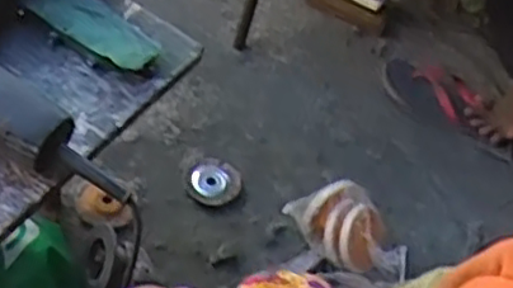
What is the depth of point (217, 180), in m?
1.147
